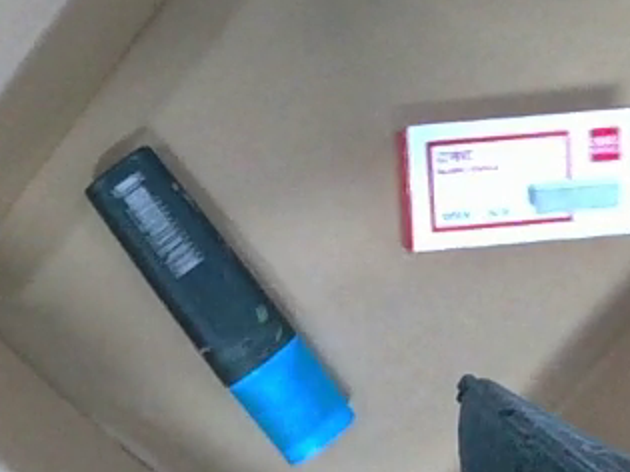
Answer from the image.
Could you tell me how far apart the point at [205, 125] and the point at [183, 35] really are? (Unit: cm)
2.8 cm
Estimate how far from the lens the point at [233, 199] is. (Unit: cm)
26.8 cm
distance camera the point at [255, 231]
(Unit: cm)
26.9 cm
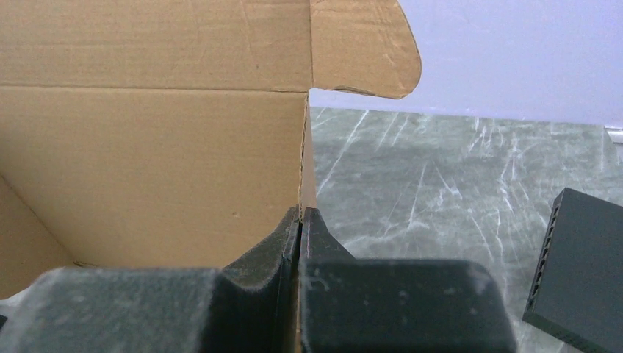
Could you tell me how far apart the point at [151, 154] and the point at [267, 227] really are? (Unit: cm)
8.8 cm
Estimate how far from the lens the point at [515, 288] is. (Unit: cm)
31.2 cm
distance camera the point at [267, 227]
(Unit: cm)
21.9 cm
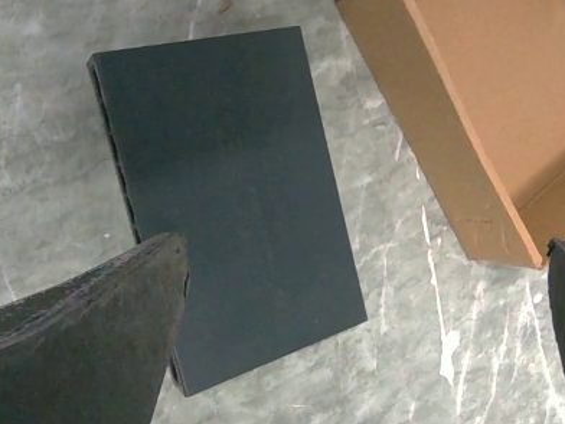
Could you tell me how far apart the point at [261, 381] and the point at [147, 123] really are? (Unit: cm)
14.7 cm
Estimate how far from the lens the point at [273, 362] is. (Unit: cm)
31.5 cm
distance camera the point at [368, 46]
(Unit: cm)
34.6 cm
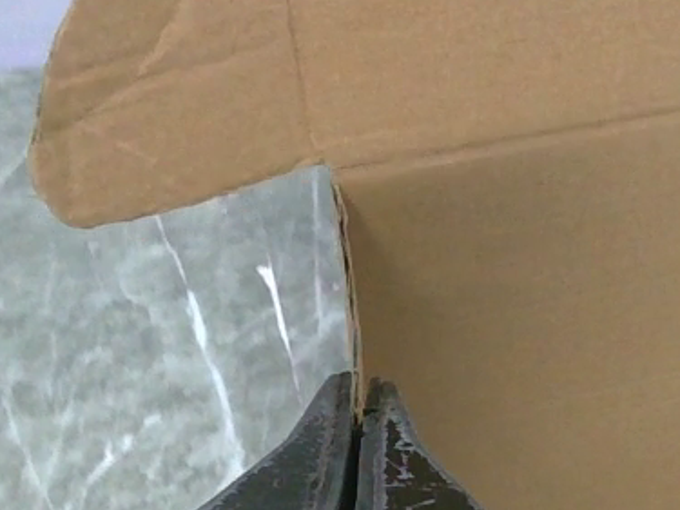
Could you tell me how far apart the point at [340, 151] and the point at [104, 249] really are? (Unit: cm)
28.8 cm
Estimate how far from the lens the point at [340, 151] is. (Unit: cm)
14.8 cm
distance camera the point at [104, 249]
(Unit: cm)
41.0 cm
